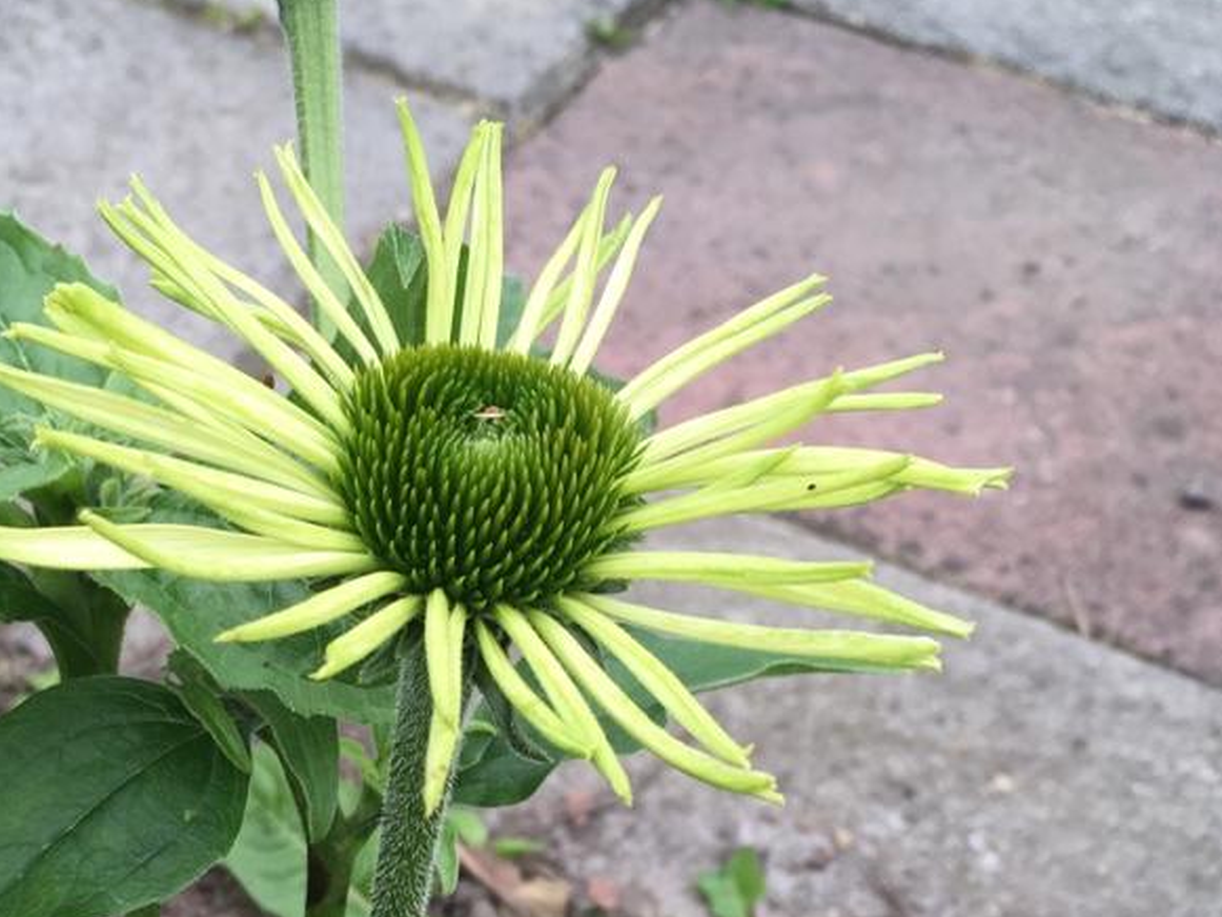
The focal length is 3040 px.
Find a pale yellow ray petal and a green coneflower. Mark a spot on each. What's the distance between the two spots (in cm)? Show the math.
Pale yellow ray petal: at (762, 636), depth ≈ 29.0 cm
Green coneflower: at (472, 470), depth ≈ 29.9 cm
Difference across the image ≈ 3.2 cm
Depth difference = 29.9 - 29.0 = 0.9 cm
Distance = √(difference across the image² + depth difference²) = √(3.2² + 0.9²) = 3.3 cm
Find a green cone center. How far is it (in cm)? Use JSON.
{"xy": [484, 472], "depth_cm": 30.0}
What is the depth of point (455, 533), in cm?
29.6
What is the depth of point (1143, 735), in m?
0.559
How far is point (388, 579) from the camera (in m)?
0.295
